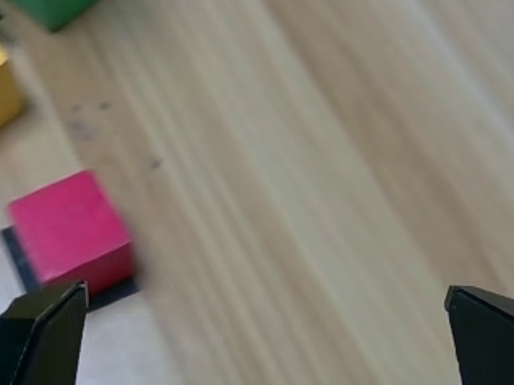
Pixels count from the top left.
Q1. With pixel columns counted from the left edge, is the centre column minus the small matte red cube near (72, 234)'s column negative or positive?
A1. positive

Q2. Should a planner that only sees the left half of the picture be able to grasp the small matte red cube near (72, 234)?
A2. yes

